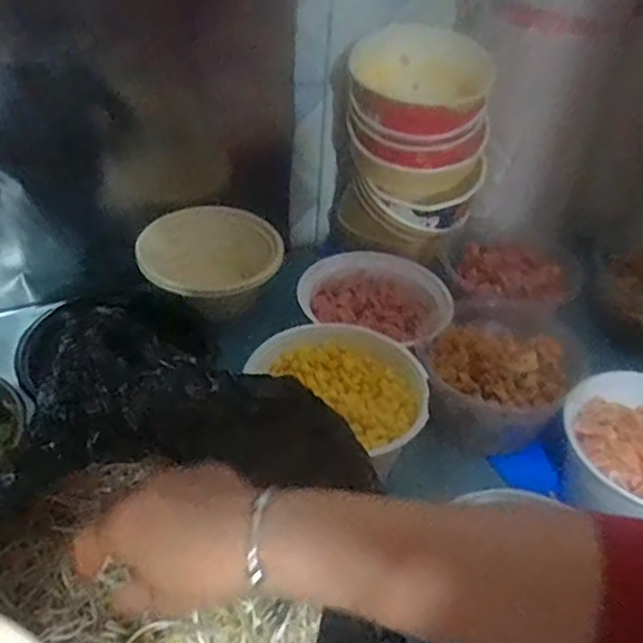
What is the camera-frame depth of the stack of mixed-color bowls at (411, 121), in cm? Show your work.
Edge pixels: (416, 23), (418, 245)
True size across the line of sight: about 26.4 cm
Size in pixels = sqrt((418 - 416)^2 + (245 - 23)^2) = 222 px
Focal length: about 680 px
Depth = focal length * true size / size in pixels = 680 * 26.4 / 222 = 80.9 cm
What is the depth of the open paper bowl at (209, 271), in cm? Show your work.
Edge pixels: (143, 229), (256, 300)
True size across the line of sight: about 16.3 cm
Size in pixels = sqrt((256 - 143)^2 + (300 - 229)^2) = 133 px
Depth = focal length * true size / size in pixels = 680 * 16.3 / 133 = 83.3 cm
